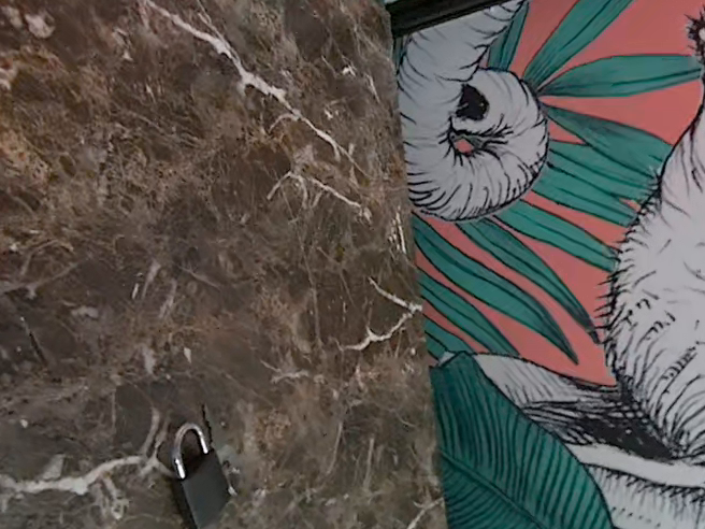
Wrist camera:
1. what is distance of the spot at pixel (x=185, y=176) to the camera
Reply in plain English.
Maybe 17.0 inches.
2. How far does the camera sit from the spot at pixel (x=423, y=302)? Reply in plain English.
It's roughly 29.1 inches from the lens.
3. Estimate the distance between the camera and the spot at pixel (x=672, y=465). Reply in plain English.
Approximately 27.1 inches.
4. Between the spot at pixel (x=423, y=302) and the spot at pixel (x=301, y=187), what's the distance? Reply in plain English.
roughly 9.3 inches
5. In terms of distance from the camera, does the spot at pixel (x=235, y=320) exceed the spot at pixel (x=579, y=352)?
nope
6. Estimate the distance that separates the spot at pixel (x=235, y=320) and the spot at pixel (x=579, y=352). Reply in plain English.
roughly 16.4 inches
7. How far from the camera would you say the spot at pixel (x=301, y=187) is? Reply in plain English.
It's about 21.7 inches away.
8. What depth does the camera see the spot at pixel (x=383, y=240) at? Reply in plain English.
It's 26.4 inches away.
